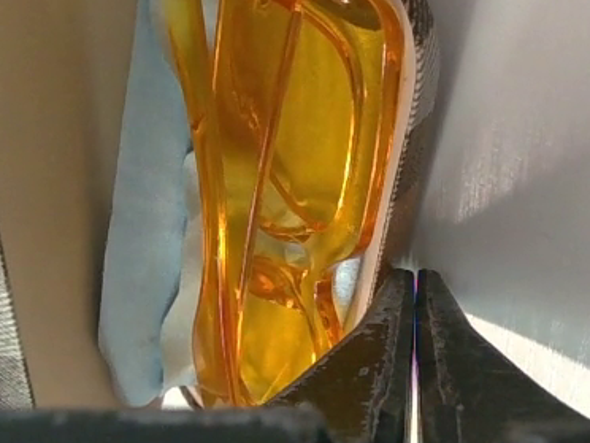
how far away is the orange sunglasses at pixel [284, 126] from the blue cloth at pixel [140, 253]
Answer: 4.5 centimeters
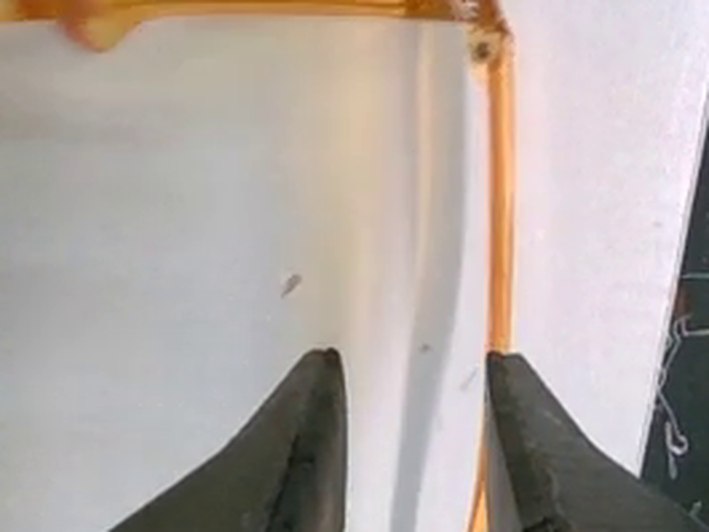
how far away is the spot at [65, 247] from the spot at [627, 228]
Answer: 10.0 centimeters
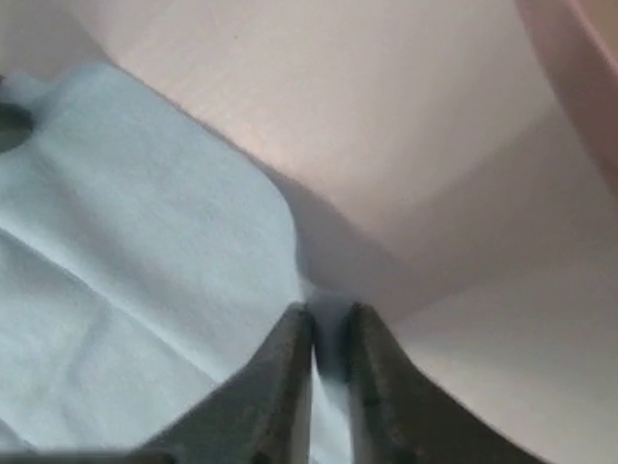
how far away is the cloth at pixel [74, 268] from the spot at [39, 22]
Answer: 5.4 centimeters
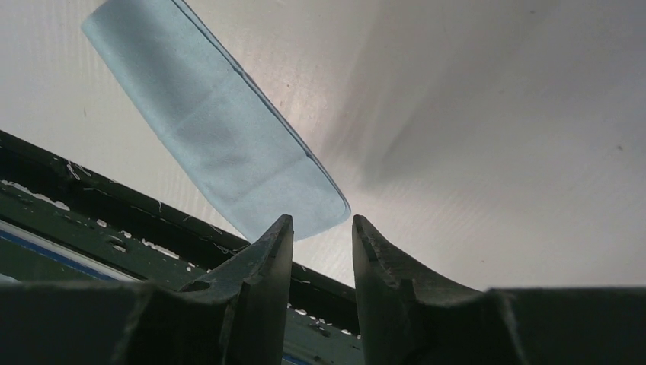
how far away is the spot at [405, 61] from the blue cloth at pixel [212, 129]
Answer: 9.6 centimeters
